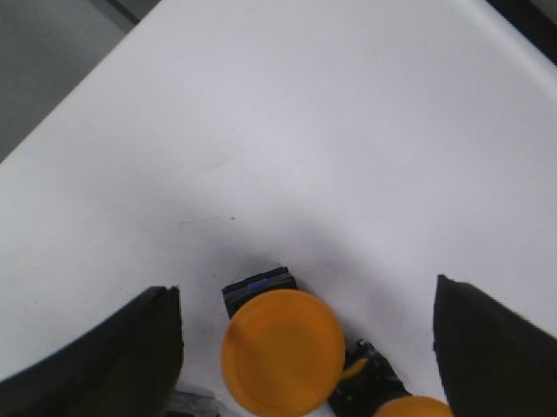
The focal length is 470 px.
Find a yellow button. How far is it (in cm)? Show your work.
Location: (284, 343)
Edge pixels: (221, 354), (343, 354)
Size in the image = 343 − 221 = 122 px
Actual size ≈ 3.8 cm
Distance = focal length × actual size ÷ size in the image = 470 × 3.8 ÷ 122 = 14.6 cm
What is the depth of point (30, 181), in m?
0.206
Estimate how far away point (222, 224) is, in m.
0.218
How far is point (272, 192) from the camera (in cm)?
22.3
